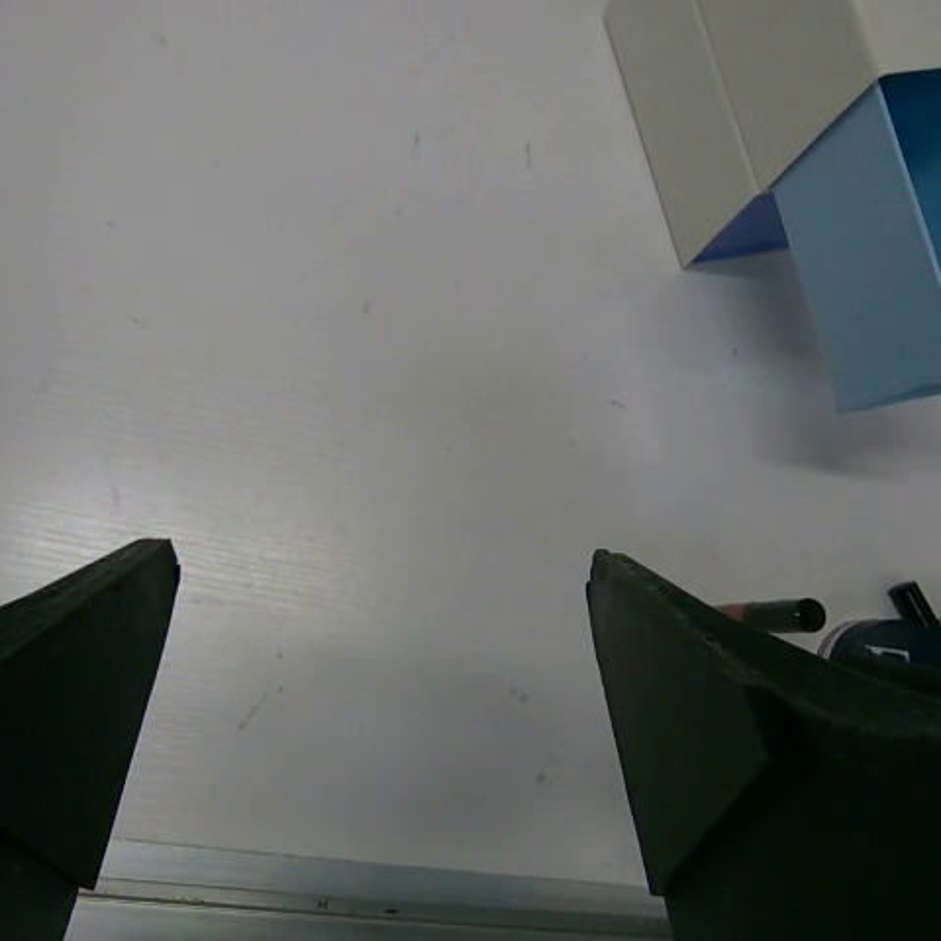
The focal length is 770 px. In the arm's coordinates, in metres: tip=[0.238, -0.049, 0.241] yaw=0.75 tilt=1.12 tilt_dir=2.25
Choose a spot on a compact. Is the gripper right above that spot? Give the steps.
Compact: pixel (879, 640)
Going straight down, the gripper lands at: (333, 620)
Offset right in the picture ≈ 0.265 m
Offset up in the picture ≈ -0.009 m
Picture right, in the arm's axes = (cos(yaw), sin(yaw)) = (cos(0.75), sin(0.75)) = (0.732, 0.682)
Picture up, in the arm's axes = (-sin(yaw), cos(yaw)) = (-0.682, 0.732)
Move = offset right · picture right + offset up · picture up = 0.265 · (0.732, 0.682) + (-0.009) · (-0.682, 0.732) = (0.200, 0.174) m
Goal = tip + move = (0.238, -0.049) + (0.200, 0.174) = (0.438, 0.125) m
Distance to move = √(0.200² + 0.174²) = 0.265 m
Lined up (within 0.02 m)? 0.265 ≥ 0.02, so no
